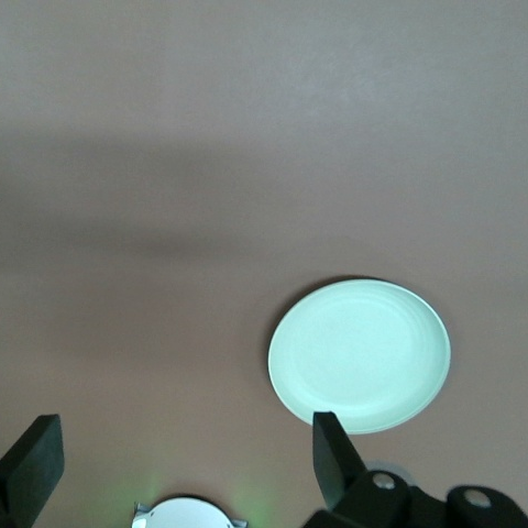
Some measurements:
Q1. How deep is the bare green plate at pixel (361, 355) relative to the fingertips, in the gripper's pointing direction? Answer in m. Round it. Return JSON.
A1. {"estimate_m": 0.37}

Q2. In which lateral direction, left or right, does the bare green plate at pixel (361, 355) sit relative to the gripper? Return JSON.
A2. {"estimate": "right"}

